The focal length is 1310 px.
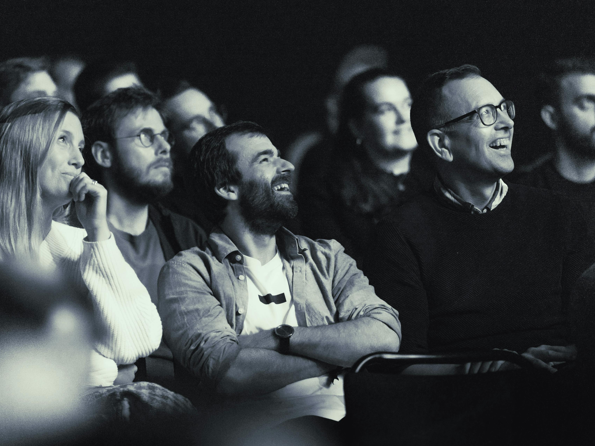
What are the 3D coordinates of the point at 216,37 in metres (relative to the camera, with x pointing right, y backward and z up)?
(-0.34, -5.55, 0.78)

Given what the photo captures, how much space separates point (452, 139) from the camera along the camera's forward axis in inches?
210

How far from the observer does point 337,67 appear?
560 centimetres

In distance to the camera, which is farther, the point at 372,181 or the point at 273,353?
the point at 372,181

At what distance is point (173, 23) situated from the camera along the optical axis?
5.52 meters

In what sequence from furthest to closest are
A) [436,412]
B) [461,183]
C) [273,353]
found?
1. [461,183]
2. [273,353]
3. [436,412]

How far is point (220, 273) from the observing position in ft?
15.8

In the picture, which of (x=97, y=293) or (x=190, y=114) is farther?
(x=190, y=114)

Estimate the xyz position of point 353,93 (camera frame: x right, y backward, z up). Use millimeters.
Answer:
(240, -5597, 554)

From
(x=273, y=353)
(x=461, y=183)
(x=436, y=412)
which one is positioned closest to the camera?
(x=436, y=412)

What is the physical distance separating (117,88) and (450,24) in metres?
1.46

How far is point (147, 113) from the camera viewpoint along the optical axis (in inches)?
211

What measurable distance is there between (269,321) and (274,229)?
0.44m

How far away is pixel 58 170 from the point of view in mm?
4892

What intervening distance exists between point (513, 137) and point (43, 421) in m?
2.28

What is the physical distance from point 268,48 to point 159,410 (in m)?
1.72

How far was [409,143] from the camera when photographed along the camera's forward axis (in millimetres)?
5554

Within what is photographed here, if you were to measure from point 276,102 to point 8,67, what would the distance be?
1.11 meters

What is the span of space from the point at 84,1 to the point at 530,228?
6.75 ft

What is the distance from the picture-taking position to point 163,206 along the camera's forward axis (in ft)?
17.5

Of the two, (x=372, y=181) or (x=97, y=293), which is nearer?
(x=97, y=293)

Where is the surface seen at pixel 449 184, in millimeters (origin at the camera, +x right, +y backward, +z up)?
(616, -5316, 156)

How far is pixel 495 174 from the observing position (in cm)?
532
